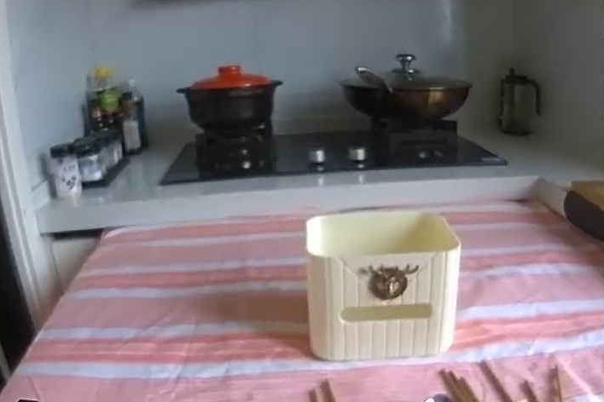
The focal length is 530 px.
Does the cream utensil holder at x=380, y=271 surpass 7.1 cm in width? True or false? Answer: true
